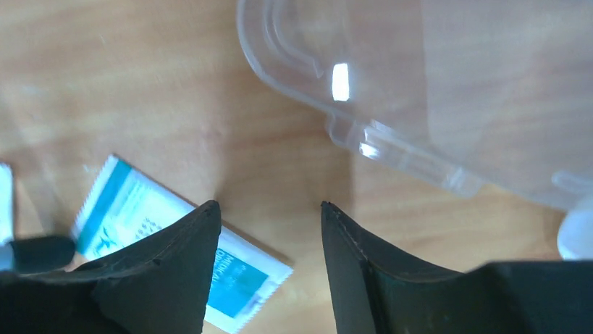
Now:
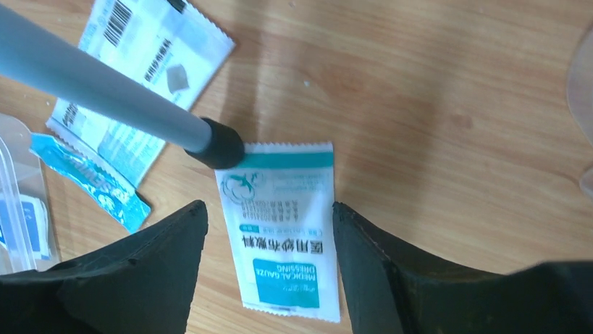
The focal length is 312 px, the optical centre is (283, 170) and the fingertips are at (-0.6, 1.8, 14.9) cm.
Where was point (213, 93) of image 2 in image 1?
[25, 211]
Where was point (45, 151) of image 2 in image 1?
out of view
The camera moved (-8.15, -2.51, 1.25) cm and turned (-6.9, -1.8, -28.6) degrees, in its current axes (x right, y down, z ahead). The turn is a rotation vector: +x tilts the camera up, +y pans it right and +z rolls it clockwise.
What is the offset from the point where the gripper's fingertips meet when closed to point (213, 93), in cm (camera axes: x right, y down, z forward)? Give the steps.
Same point in image 1: (25, 211)
Lens distortion: small
Without the rotation = (25, 211) rotated by (6.9, 1.8, 28.6) degrees = (58, 50)
Shift in x = 58 - 213 = -155 px
Pixels from centre = 58 - 283 = -225 px
Depth = (focal length × move right - pixels from centre × move ahead) / shift = (312 × (-8.15) - (-225) × 1.25) / (-155) = (-2542.8 - (-281.25)) / (-155) = -2261.55 / (-155) = 14.6 cm
Right of the camera = (x - centre x) × depth / focal length = (213 - 283) × 14.6 / 312 = -3.3 cm
Down from the camera = (y - centre y) × depth / focal length = (93 - 170) × 14.6 / 312 = -3.6 cm
From the fingertips = (right, down, depth) - fingertips = (-3.3, -3.6, 14.6) - (-0.6, 1.8, 14.9) = (-2.7, -5.4, -0.3) cm
If I closed now, would that point be between the fingertips? no
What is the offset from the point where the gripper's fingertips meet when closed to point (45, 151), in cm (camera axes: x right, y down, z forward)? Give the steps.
Same point in image 1: out of view, so can't triangulate
Depth by eye ≈ 17.1 cm
Right of the camera ≈ -13.3 cm
Down from the camera ≈ -1.0 cm
From the fingertips = (right, down, depth) - fingertips = (-13.3, -1.0, 17.1) - (-0.6, 1.8, 14.9) = (-12.7, -2.8, 2.2) cm
If I closed now, would that point be between the fingertips? no
